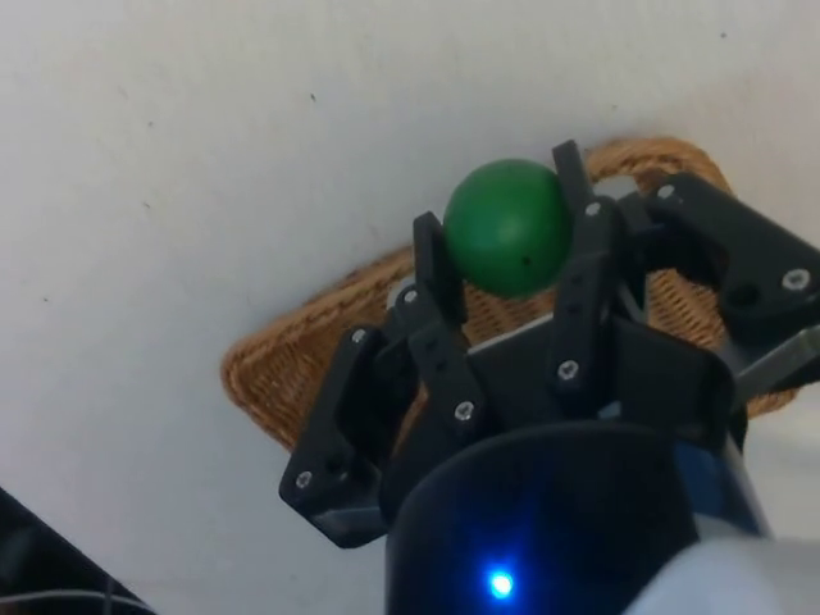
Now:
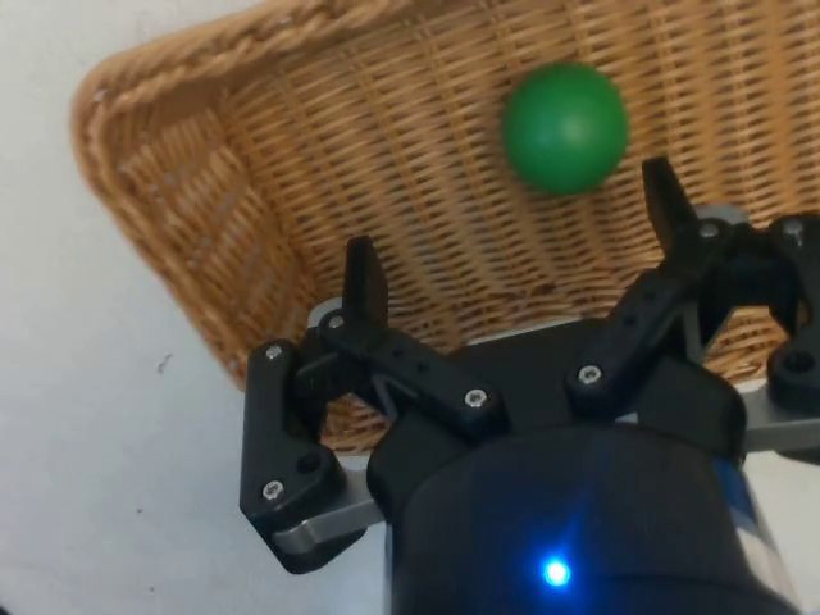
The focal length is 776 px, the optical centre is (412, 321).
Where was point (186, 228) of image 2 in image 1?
[288, 411]
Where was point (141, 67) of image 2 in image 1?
[253, 345]
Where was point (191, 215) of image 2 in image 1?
[290, 402]
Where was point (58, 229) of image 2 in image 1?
[217, 408]
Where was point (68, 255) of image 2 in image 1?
[224, 421]
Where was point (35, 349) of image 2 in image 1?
[211, 478]
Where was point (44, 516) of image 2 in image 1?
[230, 586]
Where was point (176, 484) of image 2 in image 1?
[313, 555]
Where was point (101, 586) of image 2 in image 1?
out of view
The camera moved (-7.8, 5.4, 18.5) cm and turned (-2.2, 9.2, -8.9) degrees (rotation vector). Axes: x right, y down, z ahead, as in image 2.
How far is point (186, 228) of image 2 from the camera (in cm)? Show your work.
In image 1: (288, 411)
Lens distortion: small
Corrected for the turn = (288, 411) rotated by (2.2, -9.2, 8.9) degrees = (146, 353)
Disparity in y = 353 − 228 = 125 px
Pixels from centre = 353 − 321 = 32 px
Depth = (focal length × move down − pixels from centre × move ahead) ÷ disparity = (776 × 5.4 − 32 × 18.5) ÷ 125 = (4190.4 − 592) ÷ 125 = 3598.4 ÷ 125 = 28.8 cm
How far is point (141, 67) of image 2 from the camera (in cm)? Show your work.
In image 1: (253, 345)
Lens distortion: small
Corrected for the turn = (253, 345) rotated by (2.2, -9.2, 8.9) degrees = (118, 280)
Disparity in y = 280 − 67 = 213 px
Pixels from centre = 280 − 321 = -41 px
Depth = (focal length × move down − pixels from centre × move ahead) ÷ disparity = (776 × 5.4 − (-41) × 18.5) ÷ 213 = (4190.4 − (-758.5)) ÷ 213 = 4948.9 ÷ 213 = 23.2 cm
